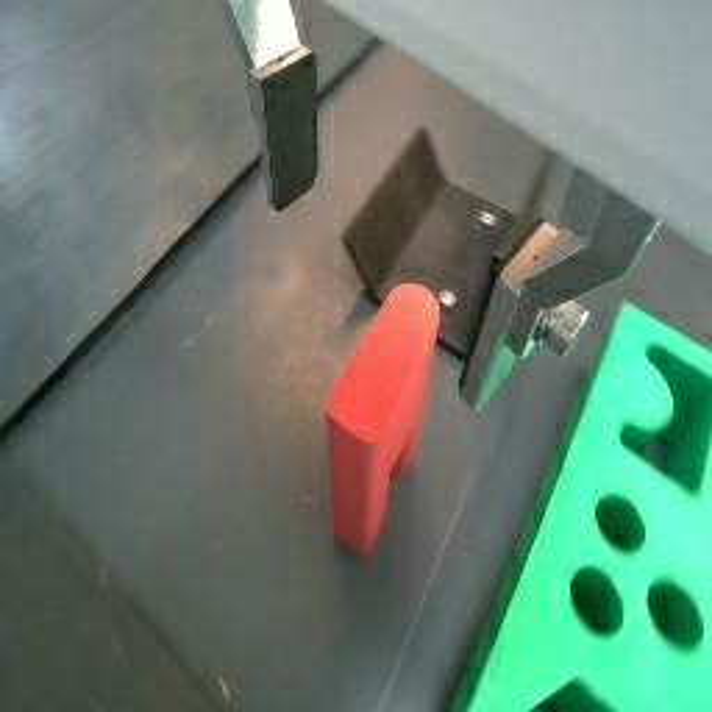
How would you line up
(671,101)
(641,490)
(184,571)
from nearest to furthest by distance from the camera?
(671,101) → (641,490) → (184,571)

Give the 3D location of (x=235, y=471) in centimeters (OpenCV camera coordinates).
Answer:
(-6.8, 5.1, 26.0)

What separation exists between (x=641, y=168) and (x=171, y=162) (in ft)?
1.114

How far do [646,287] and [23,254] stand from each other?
436 mm

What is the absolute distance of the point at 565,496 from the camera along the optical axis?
0.202m

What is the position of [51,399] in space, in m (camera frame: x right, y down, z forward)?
(-0.193, 0.020, 0.281)

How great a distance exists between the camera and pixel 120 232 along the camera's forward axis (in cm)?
30.9

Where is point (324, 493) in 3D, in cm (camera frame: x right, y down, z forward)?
(-1.4, 5.9, 25.5)

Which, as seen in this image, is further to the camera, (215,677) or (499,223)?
(499,223)

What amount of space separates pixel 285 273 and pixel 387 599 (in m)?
0.189

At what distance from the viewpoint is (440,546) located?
24.2cm

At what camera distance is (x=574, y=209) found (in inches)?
3.65

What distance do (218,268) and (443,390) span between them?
182 mm

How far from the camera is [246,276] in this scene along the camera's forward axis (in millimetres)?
330

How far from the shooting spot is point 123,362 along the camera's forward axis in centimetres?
29.4

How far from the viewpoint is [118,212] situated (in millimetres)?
308

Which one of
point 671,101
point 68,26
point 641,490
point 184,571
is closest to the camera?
point 671,101

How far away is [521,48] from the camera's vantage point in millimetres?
64

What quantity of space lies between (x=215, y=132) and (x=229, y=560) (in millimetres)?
257

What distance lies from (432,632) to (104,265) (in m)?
0.274

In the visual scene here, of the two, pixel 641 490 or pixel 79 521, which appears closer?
pixel 641 490

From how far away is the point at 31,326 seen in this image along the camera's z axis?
0.273 metres

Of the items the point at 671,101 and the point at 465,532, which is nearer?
the point at 671,101
